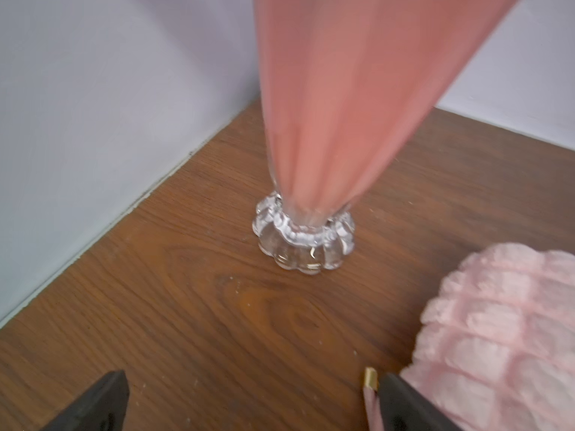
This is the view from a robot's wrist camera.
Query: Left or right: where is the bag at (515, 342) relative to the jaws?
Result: right
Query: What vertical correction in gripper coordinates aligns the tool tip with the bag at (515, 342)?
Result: down 2.2 cm
